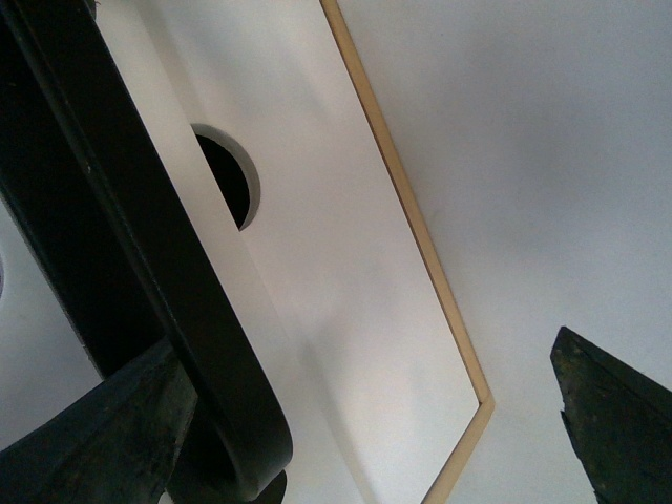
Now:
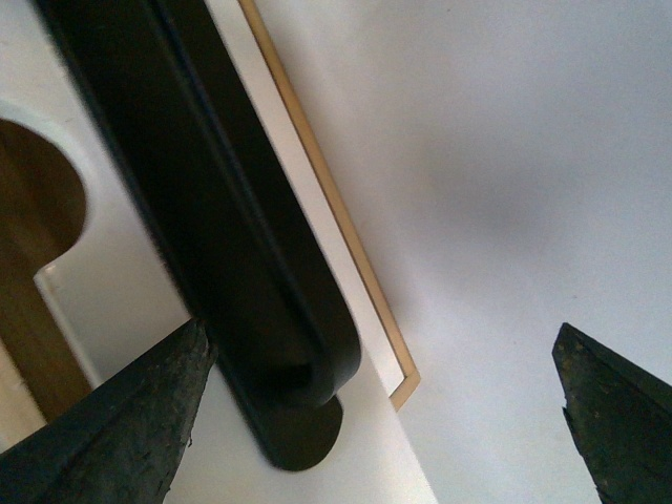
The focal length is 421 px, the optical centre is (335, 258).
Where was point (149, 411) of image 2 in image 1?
on the gripper
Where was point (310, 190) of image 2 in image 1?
[372, 167]
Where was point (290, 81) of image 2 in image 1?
[344, 24]
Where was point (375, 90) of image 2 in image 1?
[470, 32]
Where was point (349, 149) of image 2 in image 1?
[422, 114]
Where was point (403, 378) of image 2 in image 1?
[478, 405]
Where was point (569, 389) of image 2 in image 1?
on the gripper
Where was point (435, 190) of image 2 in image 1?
[546, 169]
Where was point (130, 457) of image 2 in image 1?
on the gripper
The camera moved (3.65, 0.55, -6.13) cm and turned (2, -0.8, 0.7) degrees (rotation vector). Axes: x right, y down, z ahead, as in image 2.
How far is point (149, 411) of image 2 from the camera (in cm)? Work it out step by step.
Match in image 1: it moves with the camera, so can't triangulate
Depth ≈ 7.7 cm
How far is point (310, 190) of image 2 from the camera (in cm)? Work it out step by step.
Match in image 1: (372, 167)
Lens distortion: small
Corrected for the turn = (372, 167) rotated by (-2, 0.8, -0.7) degrees = (377, 182)
Shift in x = 377 - 310 = 67 px
Pixels from centre = 377 - 335 = 42 px
Depth = (focal length × move right - pixels from centre × move ahead) / shift = (421 × 3.65 - 42 × (-6.13)) / 67 = (1536.65 - (-257.46)) / 67 = 1794.11 / 67 = 26.8 cm
